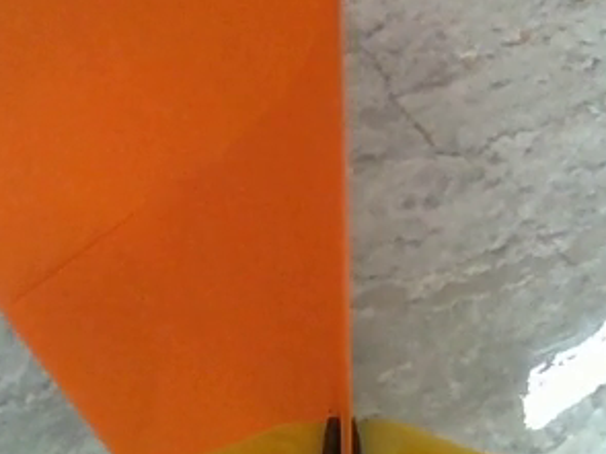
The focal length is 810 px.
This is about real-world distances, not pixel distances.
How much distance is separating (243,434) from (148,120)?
0.147 ft

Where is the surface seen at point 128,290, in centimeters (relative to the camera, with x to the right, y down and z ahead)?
(-2.3, 0.8, 11.0)

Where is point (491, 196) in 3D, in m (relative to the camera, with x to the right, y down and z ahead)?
(0.027, -0.004, 0.114)

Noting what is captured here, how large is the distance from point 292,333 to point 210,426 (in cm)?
1.7

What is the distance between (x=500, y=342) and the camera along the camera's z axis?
117 millimetres

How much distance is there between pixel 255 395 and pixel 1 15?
0.200 ft

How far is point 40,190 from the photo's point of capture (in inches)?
4.31

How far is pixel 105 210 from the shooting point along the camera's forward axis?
0.108 metres

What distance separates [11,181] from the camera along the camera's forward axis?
0.361 ft

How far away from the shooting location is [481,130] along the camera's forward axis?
112mm

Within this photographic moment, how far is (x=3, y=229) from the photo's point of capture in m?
0.113

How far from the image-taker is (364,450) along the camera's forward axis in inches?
3.20

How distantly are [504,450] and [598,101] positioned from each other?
0.052 metres

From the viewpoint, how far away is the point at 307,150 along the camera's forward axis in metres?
0.106

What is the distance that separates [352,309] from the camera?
4.58 inches

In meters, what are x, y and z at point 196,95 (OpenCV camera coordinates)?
(-0.014, -0.017, 0.104)
